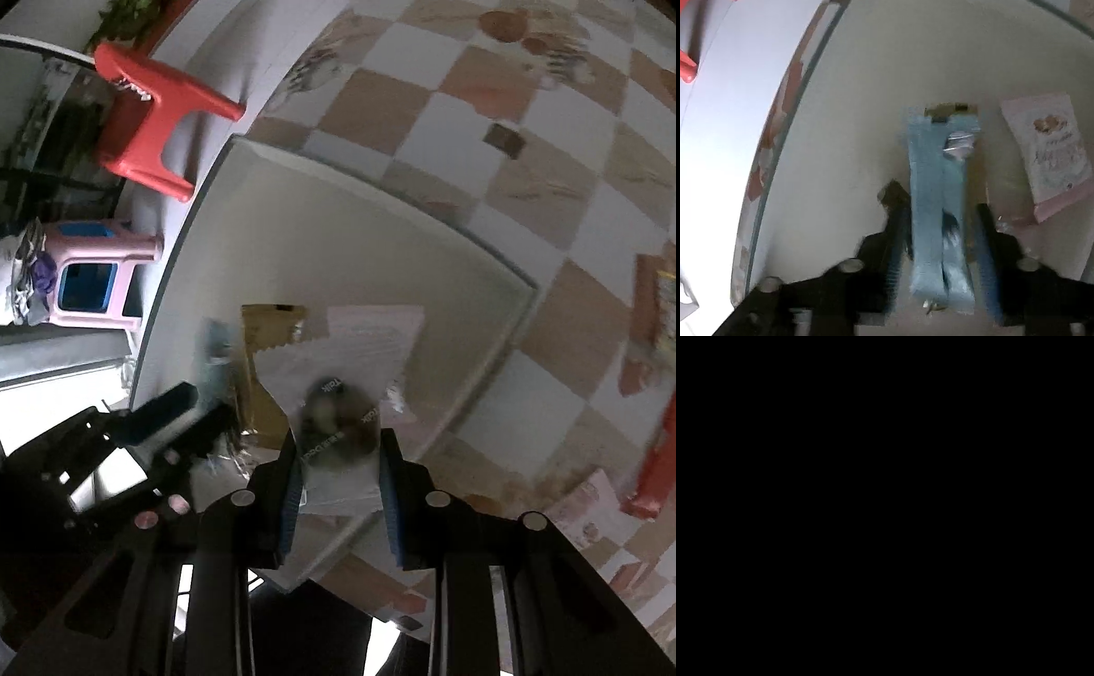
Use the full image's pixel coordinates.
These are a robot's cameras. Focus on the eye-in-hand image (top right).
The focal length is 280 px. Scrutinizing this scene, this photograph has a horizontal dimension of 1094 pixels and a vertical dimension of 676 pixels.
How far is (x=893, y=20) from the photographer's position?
6.88 inches

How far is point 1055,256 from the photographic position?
0.167 meters

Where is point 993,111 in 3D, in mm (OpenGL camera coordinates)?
(70, 37, -171)

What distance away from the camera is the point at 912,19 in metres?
0.174

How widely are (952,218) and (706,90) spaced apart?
3.134 ft

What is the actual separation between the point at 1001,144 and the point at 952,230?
0.079 meters

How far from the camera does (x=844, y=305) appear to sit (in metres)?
0.067

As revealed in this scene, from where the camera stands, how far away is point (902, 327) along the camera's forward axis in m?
0.175

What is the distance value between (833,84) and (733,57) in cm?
81.4

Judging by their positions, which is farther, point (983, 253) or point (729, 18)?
point (729, 18)

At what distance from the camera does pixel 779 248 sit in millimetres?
178

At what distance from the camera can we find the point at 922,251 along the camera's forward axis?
0.421ft

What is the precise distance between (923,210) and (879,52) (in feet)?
0.359

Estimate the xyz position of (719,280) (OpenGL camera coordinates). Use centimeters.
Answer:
(-60.0, -39.6, -78.4)

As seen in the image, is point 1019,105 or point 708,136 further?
point 708,136

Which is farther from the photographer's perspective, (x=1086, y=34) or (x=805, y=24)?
(x=805, y=24)

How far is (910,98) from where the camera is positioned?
17.4cm
